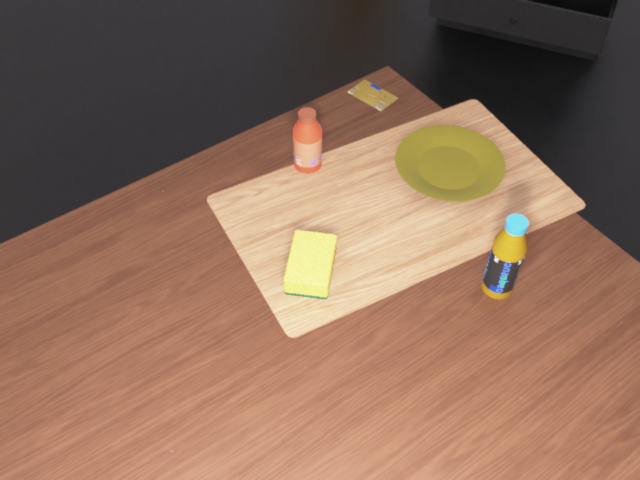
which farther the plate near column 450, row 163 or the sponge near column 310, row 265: the plate
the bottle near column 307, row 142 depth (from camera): 122 cm
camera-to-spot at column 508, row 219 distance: 101 cm
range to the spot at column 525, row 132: 258 cm
